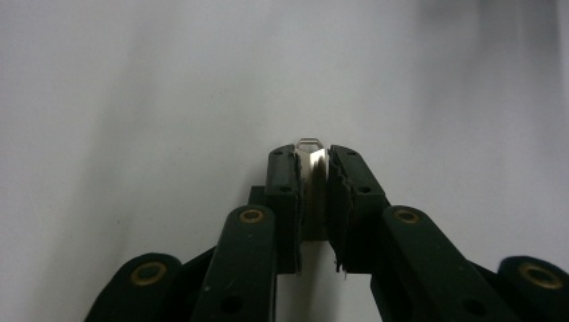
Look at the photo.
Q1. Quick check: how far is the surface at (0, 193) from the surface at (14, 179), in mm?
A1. approx. 7 mm

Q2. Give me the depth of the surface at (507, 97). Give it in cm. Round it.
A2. approx. 13 cm

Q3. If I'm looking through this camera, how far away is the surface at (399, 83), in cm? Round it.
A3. approx. 13 cm

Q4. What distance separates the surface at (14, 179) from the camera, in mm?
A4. approx. 111 mm

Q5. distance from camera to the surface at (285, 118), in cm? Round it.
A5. approx. 12 cm

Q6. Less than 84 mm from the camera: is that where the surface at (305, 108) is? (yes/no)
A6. no

